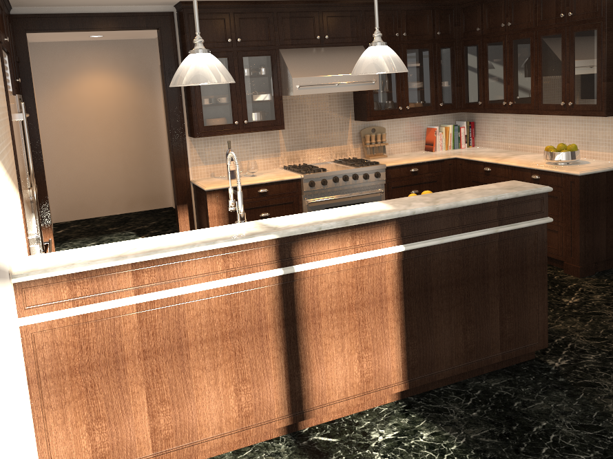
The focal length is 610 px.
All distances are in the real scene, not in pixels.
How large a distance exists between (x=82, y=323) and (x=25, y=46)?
3.60 m

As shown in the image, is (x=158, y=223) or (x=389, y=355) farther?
(x=158, y=223)

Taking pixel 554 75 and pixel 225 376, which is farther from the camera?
pixel 554 75

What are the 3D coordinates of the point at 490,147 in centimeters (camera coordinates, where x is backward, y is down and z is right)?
(-687, -94, 210)

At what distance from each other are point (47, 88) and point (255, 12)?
14.2 ft

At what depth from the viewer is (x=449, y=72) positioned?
662 cm

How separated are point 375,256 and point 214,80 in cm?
120

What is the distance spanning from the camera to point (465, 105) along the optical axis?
668 centimetres

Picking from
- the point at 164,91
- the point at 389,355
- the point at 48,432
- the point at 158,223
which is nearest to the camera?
the point at 48,432

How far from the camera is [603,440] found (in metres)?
2.99

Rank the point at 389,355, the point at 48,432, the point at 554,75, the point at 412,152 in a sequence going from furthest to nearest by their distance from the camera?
the point at 412,152
the point at 554,75
the point at 389,355
the point at 48,432

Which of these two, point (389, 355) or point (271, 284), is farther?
point (389, 355)

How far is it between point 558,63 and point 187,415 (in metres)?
4.40

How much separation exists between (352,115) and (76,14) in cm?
294

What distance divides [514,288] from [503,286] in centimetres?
9

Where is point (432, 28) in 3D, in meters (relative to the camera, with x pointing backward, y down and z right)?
(-6.43, -2.19, 1.38)

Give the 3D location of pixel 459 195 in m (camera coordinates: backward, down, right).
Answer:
(-3.44, -0.19, 0.87)

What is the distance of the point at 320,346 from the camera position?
124 inches

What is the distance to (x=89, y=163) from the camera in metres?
8.99

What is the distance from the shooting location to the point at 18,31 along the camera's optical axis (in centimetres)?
521

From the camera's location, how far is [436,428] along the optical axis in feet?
10.5

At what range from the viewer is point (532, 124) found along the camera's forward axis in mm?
6191

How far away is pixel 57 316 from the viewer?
260 cm
